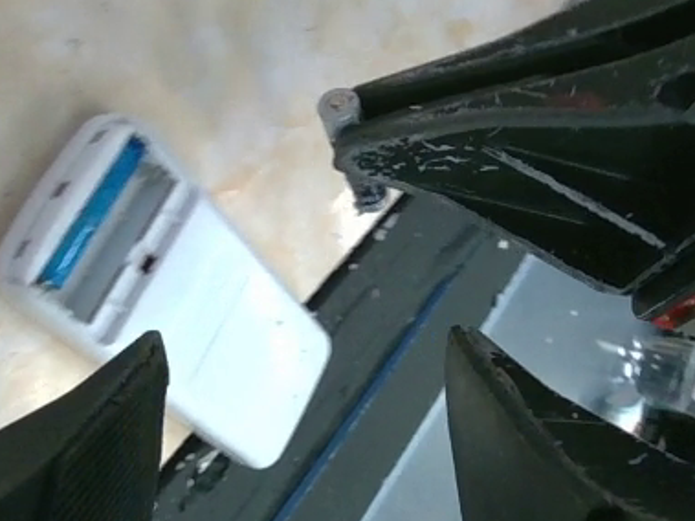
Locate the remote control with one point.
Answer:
(165, 296)

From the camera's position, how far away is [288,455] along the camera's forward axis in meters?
0.309

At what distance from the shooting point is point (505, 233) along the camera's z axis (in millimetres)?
201

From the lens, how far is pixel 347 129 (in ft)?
0.622

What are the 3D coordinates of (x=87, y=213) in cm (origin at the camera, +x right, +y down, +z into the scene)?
(-6.3, -1.1, 18.7)

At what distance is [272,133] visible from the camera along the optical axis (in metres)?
0.263

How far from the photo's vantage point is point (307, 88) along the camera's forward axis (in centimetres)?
27.4

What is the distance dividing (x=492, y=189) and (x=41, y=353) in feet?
0.398

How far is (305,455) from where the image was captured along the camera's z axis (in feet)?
1.045

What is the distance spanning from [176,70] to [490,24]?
0.216 m

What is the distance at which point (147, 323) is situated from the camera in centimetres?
20.7

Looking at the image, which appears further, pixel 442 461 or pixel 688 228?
pixel 442 461

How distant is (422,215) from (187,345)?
16.9cm

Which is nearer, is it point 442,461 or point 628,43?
point 628,43

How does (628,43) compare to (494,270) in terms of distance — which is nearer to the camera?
(628,43)

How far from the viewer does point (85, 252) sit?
0.624 feet

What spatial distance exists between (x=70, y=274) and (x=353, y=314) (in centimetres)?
16.0

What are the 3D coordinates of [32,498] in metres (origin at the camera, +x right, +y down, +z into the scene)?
(-0.030, 0.022, 0.074)
